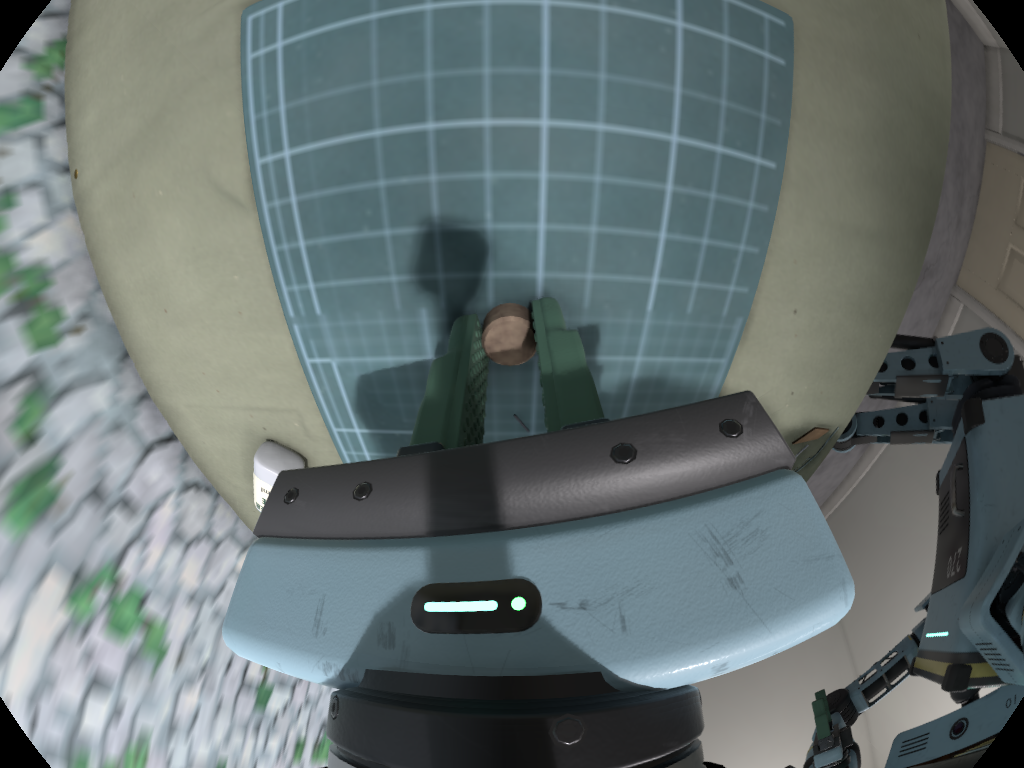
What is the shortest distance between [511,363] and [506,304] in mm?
24

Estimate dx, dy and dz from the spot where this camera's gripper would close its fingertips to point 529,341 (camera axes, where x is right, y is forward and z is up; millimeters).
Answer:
(8, -10, -7)

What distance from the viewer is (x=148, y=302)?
13.7 centimetres

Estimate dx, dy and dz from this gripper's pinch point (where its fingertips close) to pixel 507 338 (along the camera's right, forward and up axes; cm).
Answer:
(-0.1, -1.1, -0.6)

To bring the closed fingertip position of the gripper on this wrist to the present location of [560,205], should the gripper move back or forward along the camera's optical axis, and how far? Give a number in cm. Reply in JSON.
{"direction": "back", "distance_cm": 2.9}

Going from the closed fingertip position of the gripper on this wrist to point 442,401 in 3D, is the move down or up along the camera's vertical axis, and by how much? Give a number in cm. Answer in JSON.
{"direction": "down", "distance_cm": 2.9}

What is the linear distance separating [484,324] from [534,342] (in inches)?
0.84

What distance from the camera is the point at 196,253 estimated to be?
12.4 cm

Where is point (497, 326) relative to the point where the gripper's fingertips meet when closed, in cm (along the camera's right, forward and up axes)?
(-0.4, -1.5, -0.2)

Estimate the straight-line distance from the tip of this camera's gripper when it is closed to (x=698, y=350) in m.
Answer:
0.093

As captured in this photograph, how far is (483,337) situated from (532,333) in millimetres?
19

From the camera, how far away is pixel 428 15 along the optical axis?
75 millimetres

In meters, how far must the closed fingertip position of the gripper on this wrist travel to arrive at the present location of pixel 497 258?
0.030

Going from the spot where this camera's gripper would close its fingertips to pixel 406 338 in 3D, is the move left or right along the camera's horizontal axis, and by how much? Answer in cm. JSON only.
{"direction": "left", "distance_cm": 4.6}

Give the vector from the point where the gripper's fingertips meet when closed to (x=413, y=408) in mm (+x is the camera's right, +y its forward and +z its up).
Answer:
(-50, 32, -37)

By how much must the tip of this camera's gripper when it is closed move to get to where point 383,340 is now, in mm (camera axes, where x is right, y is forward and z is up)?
(-58, 7, -4)

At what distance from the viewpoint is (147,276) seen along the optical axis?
0.127 m

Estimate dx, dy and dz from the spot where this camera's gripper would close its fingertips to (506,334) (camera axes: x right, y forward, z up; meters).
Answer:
(-0.001, -0.012, -0.005)

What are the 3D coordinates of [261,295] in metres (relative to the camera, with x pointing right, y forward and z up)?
(-0.121, 0.142, 0.043)

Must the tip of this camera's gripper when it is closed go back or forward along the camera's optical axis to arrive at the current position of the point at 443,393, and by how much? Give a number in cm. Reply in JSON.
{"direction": "back", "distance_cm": 4.4}
